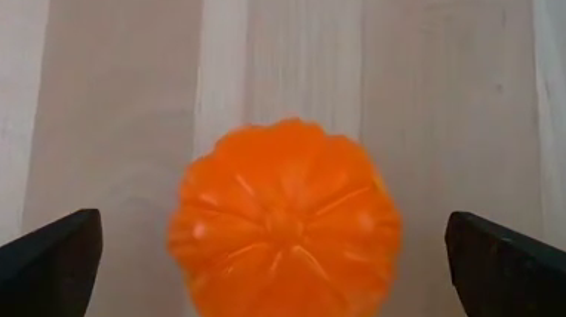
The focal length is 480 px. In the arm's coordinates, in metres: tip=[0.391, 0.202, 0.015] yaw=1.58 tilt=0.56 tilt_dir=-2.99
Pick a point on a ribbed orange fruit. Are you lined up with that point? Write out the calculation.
Ribbed orange fruit: pixel (285, 225)
Where the gripper would land: (276, 232)
Gap right in the picture ≈ 0.002 m
Gap up in the picture ≈ 0.001 m
Picture right, in the arm's axes = (cos(yaw), sin(yaw)) = (cos(1.58), sin(1.58)) = (-0.009, 1.000)
Picture up, in the arm's axes = (-sin(yaw), cos(yaw)) = (-1.000, -0.009)
Move = gap right * picture right + gap up * picture up = 0.002 * (-0.009, 1.000) + 0.001 * (-1.000, -0.009) = (-0.001, 0.002) m
Target = tip + move = (0.391, 0.202) + (-0.001, 0.002) = (0.390, 0.204) m
Distance to move = sqrt((-0.001)^2 + 0.002^2) = 0.002 m
Lined up (within 0.02 m)? 0.002 < 0.02, so yes
